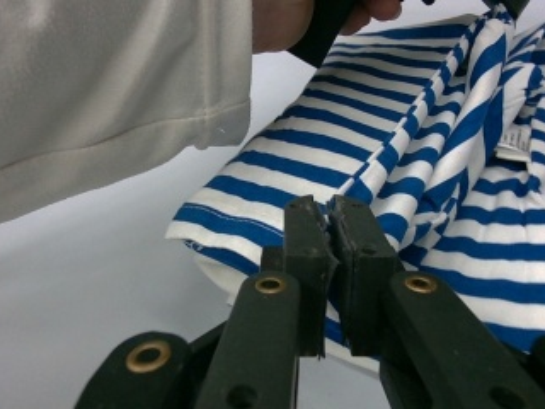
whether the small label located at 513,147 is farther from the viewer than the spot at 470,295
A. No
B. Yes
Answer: B.
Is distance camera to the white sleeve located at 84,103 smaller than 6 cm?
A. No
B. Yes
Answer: A.
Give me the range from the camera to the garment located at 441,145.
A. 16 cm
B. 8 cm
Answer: A.
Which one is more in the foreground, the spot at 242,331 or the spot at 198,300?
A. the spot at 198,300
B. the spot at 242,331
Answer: B.
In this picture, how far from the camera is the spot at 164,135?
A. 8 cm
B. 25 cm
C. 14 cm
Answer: C.
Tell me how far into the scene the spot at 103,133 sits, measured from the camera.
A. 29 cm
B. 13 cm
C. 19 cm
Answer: B.
